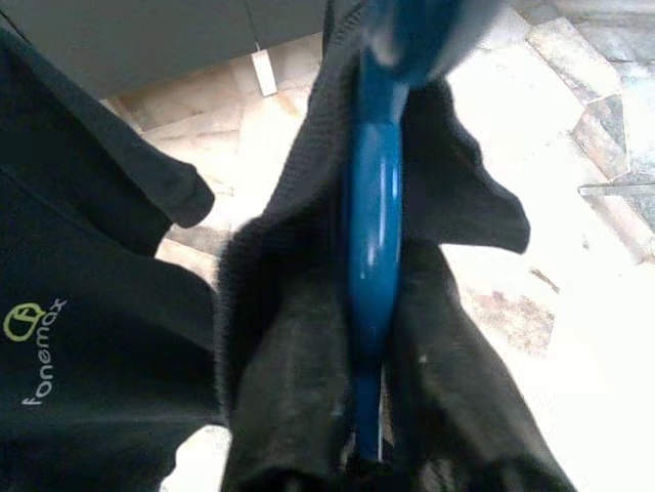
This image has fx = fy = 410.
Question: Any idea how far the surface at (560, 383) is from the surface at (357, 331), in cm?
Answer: 79.3 centimetres

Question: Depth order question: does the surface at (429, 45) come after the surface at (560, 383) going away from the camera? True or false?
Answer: false

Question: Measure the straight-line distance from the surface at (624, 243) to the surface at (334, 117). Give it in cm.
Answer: 94.2 centimetres

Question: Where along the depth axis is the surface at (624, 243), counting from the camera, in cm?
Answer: 80.4 centimetres

